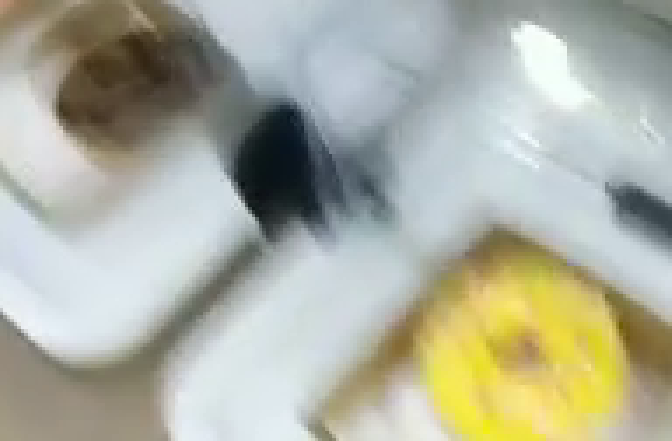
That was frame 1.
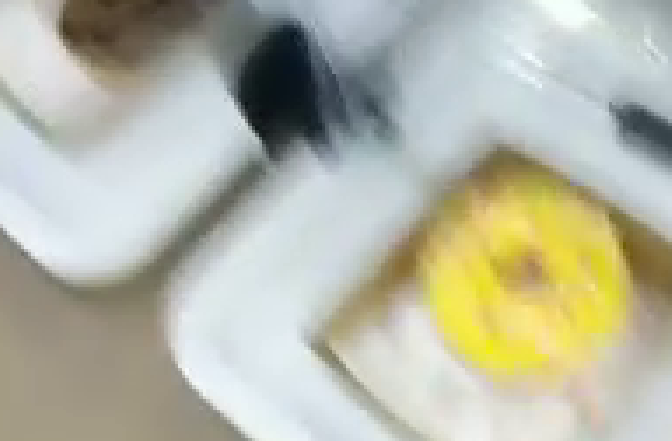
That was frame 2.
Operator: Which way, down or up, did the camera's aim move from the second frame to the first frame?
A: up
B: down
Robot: A: up
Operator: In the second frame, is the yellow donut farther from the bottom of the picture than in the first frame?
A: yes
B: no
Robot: A: yes
